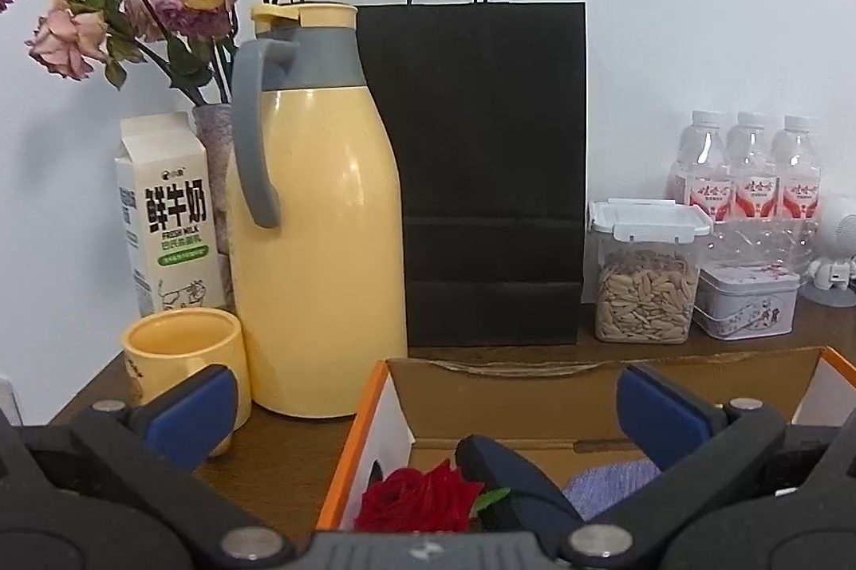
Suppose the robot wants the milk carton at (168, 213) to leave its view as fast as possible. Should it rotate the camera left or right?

Right.

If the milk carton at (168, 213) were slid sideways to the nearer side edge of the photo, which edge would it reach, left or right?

Left.

